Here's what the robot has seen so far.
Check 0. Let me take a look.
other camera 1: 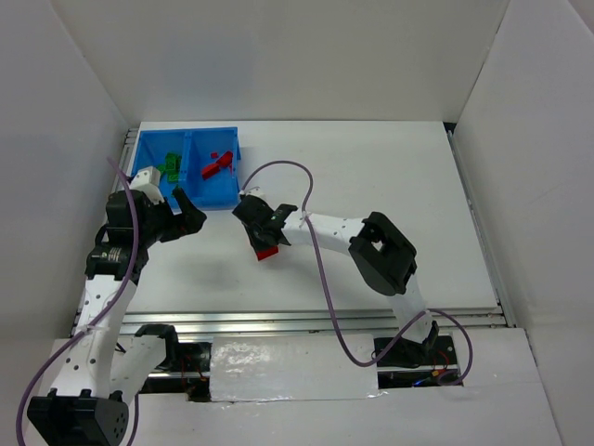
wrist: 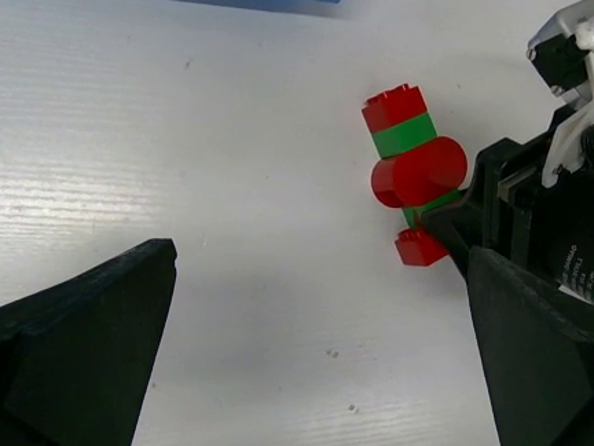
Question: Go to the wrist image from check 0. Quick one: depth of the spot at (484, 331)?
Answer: 12.9 centimeters

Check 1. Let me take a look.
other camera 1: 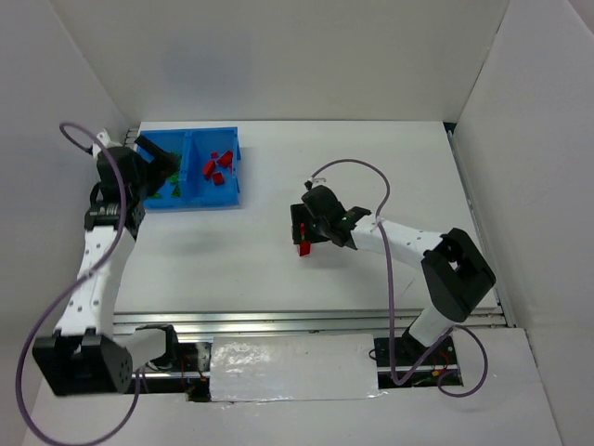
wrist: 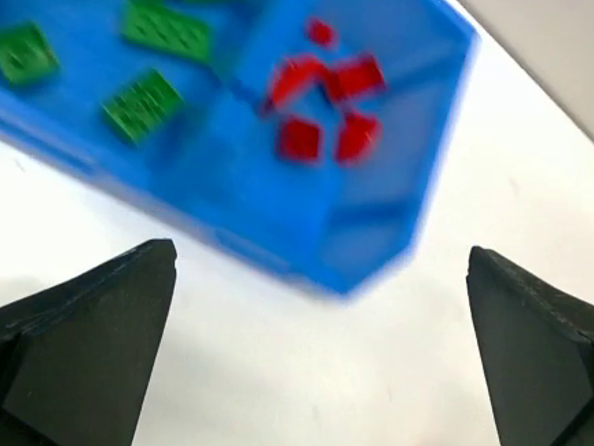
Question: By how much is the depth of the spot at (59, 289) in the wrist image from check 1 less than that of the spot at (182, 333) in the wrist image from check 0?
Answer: 22.9 centimeters

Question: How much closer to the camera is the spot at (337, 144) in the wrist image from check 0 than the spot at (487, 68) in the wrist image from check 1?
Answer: 22.1 centimeters

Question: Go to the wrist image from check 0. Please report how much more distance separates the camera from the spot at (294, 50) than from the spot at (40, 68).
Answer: 5.1 centimeters

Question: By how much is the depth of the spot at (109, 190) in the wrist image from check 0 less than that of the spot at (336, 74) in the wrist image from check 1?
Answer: 13.3 centimeters

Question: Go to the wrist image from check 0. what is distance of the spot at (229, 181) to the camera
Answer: 35.0 centimeters

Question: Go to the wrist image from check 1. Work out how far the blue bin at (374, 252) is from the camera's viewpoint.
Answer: 38.2 centimeters

